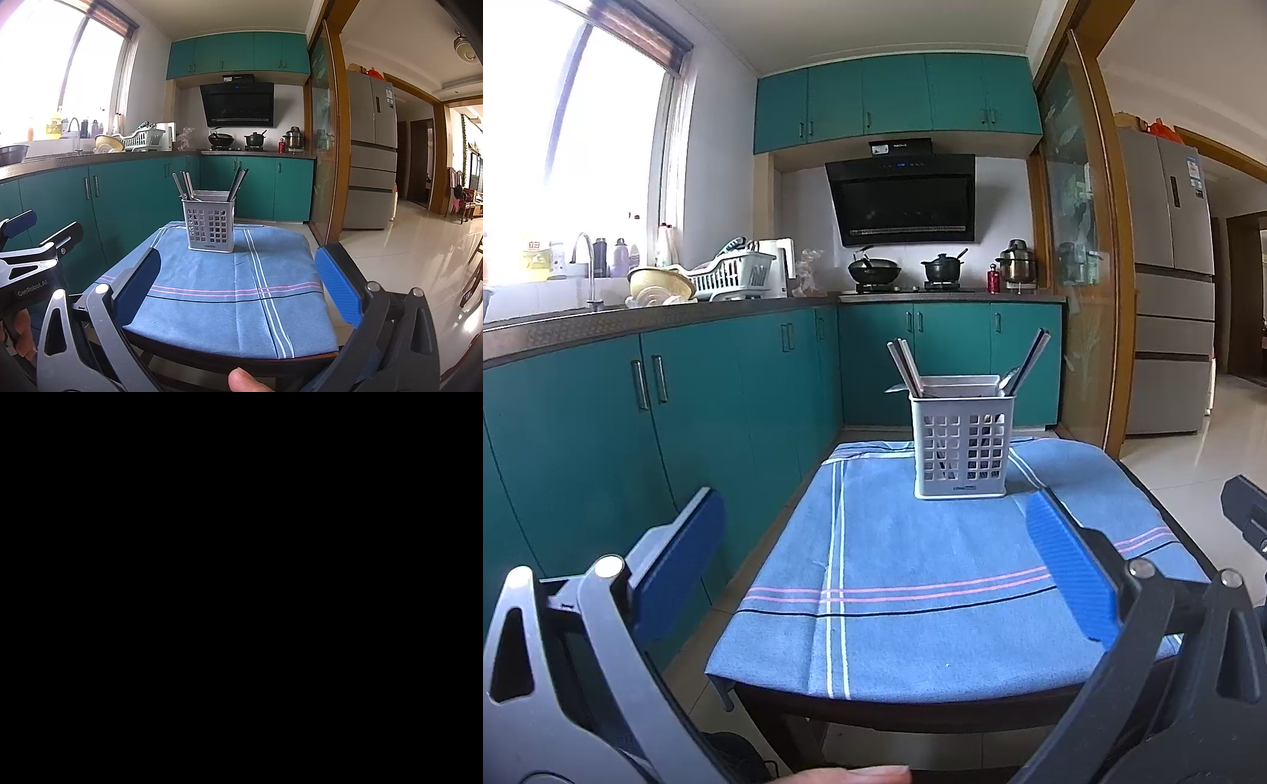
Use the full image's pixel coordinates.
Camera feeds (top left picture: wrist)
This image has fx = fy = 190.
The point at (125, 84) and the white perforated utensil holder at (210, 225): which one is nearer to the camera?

white perforated utensil holder at (210, 225)

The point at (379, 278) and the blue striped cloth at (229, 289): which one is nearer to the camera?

blue striped cloth at (229, 289)

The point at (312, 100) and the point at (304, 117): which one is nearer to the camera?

point at (312, 100)

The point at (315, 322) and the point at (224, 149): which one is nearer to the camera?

point at (315, 322)

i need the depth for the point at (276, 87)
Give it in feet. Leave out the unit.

7.4

